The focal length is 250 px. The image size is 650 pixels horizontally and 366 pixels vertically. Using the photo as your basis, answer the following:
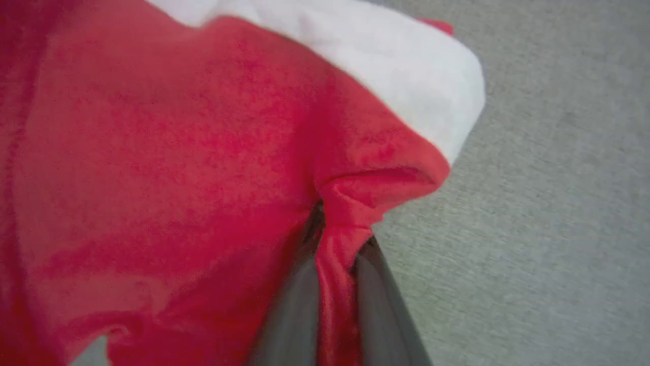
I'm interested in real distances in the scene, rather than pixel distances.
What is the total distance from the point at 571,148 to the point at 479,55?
0.194 feet

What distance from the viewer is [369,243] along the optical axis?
8.0 cm

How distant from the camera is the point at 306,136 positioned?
0.100m

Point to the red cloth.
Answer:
(153, 153)

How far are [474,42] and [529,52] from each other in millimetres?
26

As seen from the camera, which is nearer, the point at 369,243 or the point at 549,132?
the point at 369,243

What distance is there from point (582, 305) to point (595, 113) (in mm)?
89

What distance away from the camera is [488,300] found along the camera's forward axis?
10.9cm

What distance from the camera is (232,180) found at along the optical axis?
0.097m

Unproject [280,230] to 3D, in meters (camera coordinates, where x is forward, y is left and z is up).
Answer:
(0.098, 0.017, -0.019)

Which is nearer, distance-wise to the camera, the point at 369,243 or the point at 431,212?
the point at 369,243

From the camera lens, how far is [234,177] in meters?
0.097

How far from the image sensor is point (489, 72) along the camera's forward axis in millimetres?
108

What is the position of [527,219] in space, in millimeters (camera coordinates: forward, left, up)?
(109, -91, -17)

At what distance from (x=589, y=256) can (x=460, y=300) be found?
2.52 inches

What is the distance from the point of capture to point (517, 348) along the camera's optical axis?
0.110 meters

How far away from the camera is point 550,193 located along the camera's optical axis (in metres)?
0.108
